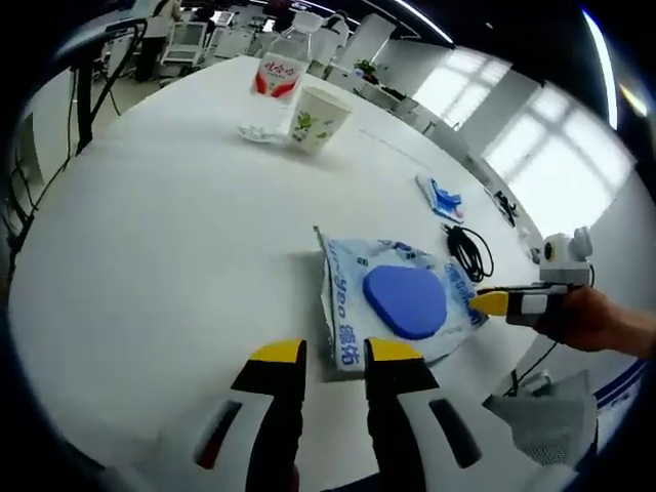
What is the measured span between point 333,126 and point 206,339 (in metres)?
0.26

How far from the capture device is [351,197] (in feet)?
0.87

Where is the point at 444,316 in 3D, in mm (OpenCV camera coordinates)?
(111, 73, 193)

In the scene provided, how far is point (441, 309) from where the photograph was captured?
19.7 centimetres

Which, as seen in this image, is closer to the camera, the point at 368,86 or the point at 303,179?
the point at 303,179

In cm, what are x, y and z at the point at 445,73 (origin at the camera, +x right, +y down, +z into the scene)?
(220.0, -342.9, 290.5)

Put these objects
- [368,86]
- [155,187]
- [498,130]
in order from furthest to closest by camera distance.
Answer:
[368,86] > [498,130] > [155,187]

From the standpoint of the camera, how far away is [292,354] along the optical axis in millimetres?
92

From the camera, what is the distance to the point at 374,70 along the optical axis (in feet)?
9.09

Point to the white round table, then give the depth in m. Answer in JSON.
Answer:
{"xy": [154, 246], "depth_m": 0.115}

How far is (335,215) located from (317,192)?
3.6 cm

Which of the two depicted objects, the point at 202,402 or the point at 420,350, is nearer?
the point at 202,402

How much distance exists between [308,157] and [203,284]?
216 millimetres

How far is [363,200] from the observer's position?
0.28 m

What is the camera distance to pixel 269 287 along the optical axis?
0.483 feet

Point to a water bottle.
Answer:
(277,72)

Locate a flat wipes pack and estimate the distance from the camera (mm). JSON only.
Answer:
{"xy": [402, 302], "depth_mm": 180}

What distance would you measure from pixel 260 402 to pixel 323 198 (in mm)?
208

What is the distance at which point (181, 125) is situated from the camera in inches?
7.72

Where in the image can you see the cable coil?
(466, 251)

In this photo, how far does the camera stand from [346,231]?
0.22 m

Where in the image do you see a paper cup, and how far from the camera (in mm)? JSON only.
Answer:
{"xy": [313, 118], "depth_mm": 231}
